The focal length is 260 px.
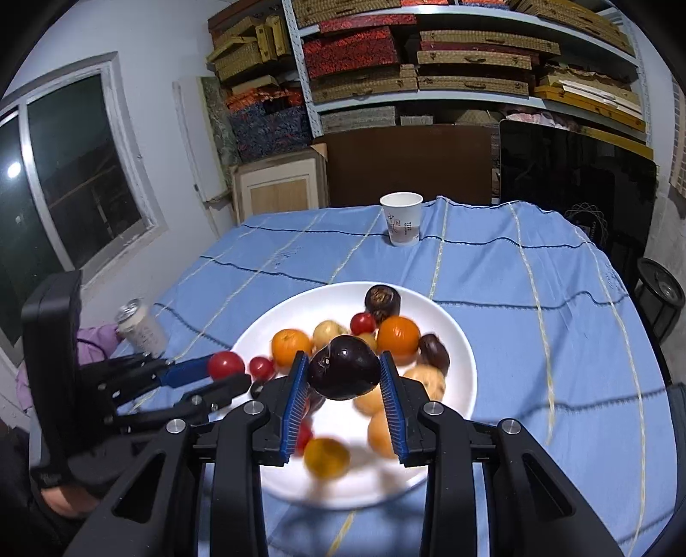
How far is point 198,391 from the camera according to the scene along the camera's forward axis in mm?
144

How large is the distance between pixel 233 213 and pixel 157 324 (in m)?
1.451

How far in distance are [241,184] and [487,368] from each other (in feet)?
5.311

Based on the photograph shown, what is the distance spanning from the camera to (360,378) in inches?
4.23

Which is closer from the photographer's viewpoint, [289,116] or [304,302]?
[304,302]

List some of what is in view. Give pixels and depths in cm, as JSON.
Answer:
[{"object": "tomato", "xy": [226, 364], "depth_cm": 17.3}, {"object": "dark purple fruit", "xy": [343, 372], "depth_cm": 10.7}, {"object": "plate", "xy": [465, 364], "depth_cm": 22.0}]

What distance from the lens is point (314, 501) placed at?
0.478 ft

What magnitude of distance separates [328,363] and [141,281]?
4.741 ft

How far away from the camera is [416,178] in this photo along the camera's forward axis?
116.4cm

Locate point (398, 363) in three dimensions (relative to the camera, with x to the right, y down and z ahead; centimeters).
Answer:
(5.4, 7.2, 25.6)

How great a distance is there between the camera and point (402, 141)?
1.089 metres

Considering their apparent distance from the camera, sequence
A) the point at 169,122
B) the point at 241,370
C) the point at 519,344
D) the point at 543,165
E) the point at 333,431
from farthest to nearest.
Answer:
the point at 169,122 > the point at 543,165 > the point at 519,344 > the point at 333,431 > the point at 241,370

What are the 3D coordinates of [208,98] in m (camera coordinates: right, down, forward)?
(-0.845, -1.203, 1.143)

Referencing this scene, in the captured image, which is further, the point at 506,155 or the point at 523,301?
the point at 506,155

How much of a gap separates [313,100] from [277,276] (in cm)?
116.2

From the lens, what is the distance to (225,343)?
34.4 cm

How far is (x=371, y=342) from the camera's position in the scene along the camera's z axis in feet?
0.871

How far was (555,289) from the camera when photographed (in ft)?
0.983
